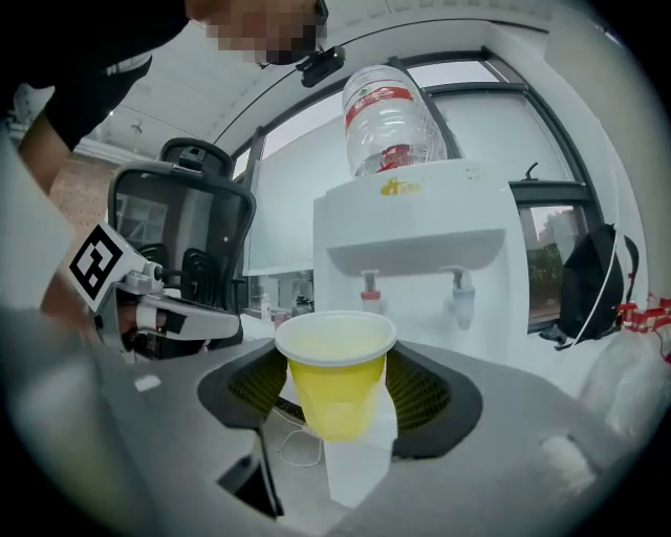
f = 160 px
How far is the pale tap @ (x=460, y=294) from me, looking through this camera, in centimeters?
It's about 13.6 cm away.
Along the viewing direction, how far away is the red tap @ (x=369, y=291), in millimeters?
Estimated at 180 mm.
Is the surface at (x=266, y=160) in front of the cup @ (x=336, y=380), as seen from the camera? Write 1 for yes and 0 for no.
0
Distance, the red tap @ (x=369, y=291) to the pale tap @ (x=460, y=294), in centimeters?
That's roughly 9.8 cm.
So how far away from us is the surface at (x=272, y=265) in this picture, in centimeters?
119.1 cm, roughly.
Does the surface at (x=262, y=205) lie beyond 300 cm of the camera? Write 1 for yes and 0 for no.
0
